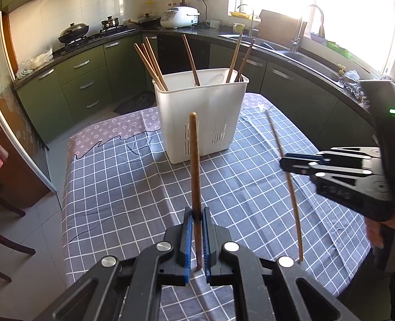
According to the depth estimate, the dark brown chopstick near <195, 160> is 0.109 m from the camera.
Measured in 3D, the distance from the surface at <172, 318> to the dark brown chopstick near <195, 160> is 0.223 m.
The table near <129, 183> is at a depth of 0.305 m.
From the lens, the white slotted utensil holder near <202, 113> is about 0.263 m away.
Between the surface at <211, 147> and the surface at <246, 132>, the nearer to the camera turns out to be the surface at <211, 147>.
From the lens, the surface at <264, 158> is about 0.354 m away.
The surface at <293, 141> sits 0.401 m from the camera.
